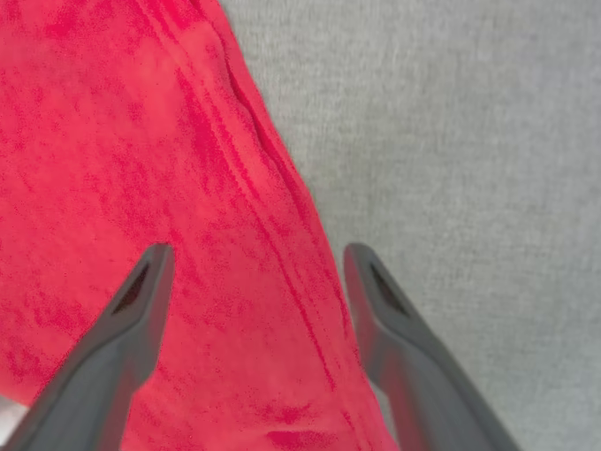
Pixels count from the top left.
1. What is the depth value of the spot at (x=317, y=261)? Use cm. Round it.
Looks like 16 centimetres.
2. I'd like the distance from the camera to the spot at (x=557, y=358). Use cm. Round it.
Somewhere near 18 centimetres.
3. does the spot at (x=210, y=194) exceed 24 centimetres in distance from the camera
No
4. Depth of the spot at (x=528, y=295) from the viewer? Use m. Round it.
It's about 0.18 metres away.
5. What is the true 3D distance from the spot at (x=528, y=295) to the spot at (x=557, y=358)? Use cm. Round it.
That's roughly 3 centimetres.
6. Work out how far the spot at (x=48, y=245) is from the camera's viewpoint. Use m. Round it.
About 0.15 metres.
